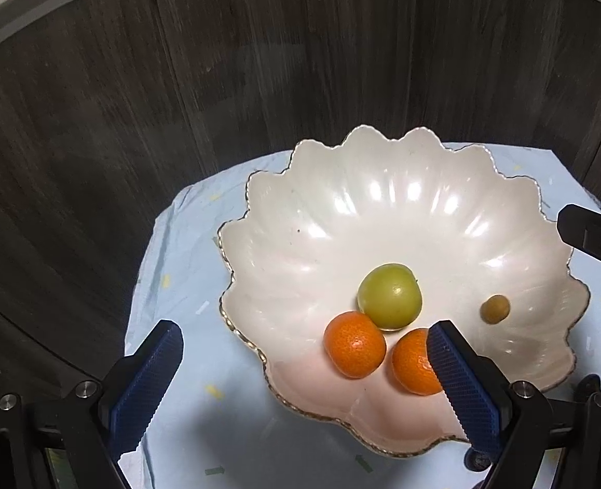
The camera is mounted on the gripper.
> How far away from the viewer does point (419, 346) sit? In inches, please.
Its depth is about 7.1 in.
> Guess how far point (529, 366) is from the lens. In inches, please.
About 6.6 in from the camera.
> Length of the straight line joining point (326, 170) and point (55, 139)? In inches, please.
About 11.8 in, straight-line.
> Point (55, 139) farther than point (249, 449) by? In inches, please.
Roughly 2.9 in farther from the camera.
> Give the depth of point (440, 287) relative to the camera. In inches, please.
Point (440, 287) sits about 9.9 in away.
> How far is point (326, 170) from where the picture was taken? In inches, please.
Roughly 11.5 in.
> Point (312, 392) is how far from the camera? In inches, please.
I'd say 6.9 in.
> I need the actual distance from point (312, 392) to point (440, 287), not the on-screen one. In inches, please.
Looks like 5.7 in.
